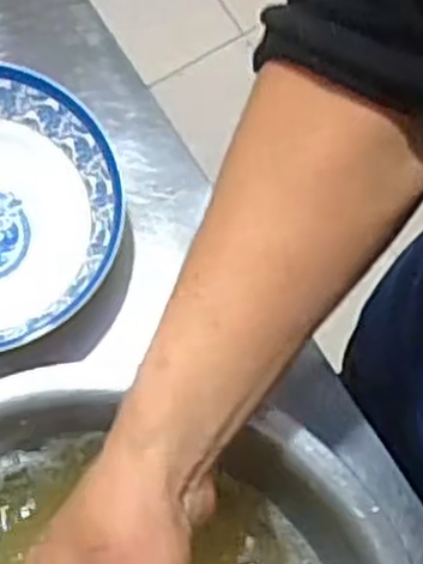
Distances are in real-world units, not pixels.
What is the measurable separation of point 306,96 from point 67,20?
390 millimetres

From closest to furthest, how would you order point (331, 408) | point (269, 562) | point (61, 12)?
point (269, 562), point (331, 408), point (61, 12)

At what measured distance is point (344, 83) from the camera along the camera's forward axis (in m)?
0.379

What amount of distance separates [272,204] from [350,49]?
0.214 ft

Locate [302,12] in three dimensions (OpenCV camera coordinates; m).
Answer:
(0.036, -0.107, 0.389)

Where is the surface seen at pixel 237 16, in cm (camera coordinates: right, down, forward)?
(4.3, -44.1, 162.7)

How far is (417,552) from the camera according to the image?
60.2 cm

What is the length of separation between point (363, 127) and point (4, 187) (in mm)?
344

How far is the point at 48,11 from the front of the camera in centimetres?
72.7

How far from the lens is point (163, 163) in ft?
2.252

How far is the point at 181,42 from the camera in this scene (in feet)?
5.309

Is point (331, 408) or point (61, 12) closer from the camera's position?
point (331, 408)

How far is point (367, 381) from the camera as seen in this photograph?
2.686ft

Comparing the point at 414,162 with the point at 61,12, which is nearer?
the point at 414,162

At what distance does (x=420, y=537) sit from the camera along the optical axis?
60.7 centimetres

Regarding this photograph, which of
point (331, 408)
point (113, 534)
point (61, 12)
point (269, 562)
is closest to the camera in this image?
point (113, 534)

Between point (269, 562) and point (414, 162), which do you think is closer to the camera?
point (414, 162)

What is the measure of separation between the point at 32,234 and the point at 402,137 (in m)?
0.325

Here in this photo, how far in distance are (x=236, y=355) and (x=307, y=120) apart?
0.099 meters

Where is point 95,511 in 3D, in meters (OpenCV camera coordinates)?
(-0.051, 0.100, 0.390)

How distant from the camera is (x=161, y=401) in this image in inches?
15.38

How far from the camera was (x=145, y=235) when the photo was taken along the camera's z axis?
2.204 ft

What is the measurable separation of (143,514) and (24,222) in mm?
318
